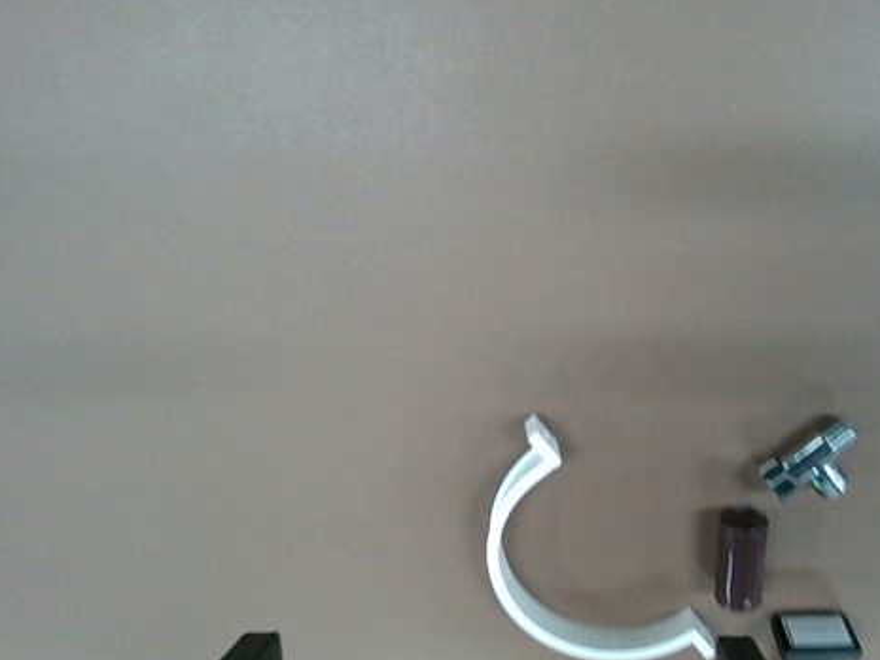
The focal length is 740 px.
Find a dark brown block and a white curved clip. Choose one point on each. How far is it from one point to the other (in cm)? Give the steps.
Dark brown block: at (742, 556), depth ~ 44.8 cm
White curved clip: at (587, 642), depth ~ 48.4 cm
Gap in the image plane ~ 11.3 cm
Depth gap = 48.4 - 44.8 = 3.6 cm
Total distance = sqrt(gap in the image plane**2 + depth gap**2) = sqrt(11.3**2 + 3.6**2) = 11.9 cm
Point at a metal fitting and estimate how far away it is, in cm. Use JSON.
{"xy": [809, 464], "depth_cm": 43.3}
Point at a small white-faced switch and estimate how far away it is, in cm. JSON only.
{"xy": [818, 640], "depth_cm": 47.1}
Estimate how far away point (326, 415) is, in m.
0.444
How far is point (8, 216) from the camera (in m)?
0.401
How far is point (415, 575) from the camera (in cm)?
48.6
